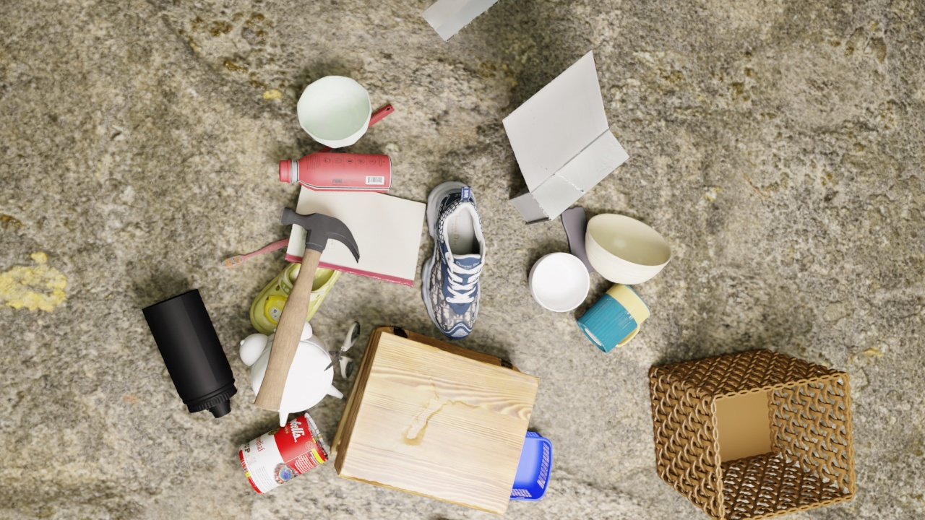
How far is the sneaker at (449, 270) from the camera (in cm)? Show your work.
Edges: (459, 182), (447, 337)
Physical span across the line of sight ≈ 25.6 cm
Apparent span = sqrt((459 - 447)^2 + (337 - 182)^2) = 155 px
Focal length ≈ 660 px
Distance from the camera = focal length * physical span / apparent span = 660 * 25.6 / 155 = 109.0 cm
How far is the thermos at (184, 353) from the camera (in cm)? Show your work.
Edges: (169, 298), (220, 417)
Physical span across the line of sight ≈ 20.3 cm
Apparent span = sqrt((220 - 169)^2 + (417 - 298)^2) = 129 px
Distance from the camera = focal length * physical span / apparent span = 660 * 20.3 / 129 = 103.9 cm
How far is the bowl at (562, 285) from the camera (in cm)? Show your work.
Edges: (528, 282), (590, 282)
Physical span across the line of sight ≈ 10.8 cm
Apparent span = 590 - 528 = 62 px
Distance from the camera = focal length * physical span / apparent span = 660 * 10.8 / 62 = 115.0 cm
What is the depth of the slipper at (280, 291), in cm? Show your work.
Edges: (320, 267), (263, 334)
Physical span across the line of sight ≈ 14.1 cm
Apparent span = sqrt((320 - 263)^2 + (334 - 267)^2) = 88 px
Distance from the camera = focal length * physical span / apparent span = 660 * 14.1 / 88 = 105.8 cm
